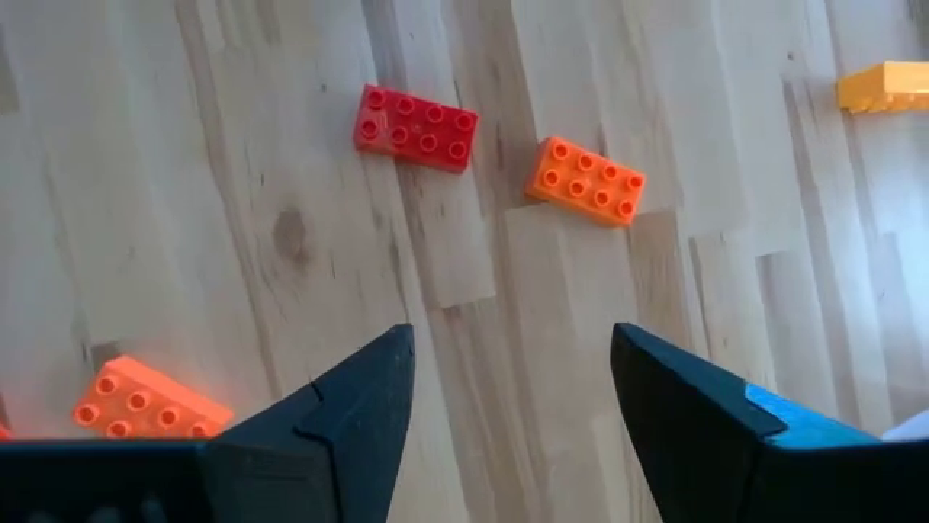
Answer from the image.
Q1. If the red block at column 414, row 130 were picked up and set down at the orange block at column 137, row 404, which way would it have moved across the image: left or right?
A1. left

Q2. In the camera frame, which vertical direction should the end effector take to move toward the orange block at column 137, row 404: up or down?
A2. down

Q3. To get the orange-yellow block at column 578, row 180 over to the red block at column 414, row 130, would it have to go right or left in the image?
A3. left

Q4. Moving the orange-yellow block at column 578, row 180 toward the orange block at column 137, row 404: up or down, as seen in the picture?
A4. down

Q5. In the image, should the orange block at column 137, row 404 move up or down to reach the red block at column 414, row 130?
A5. up

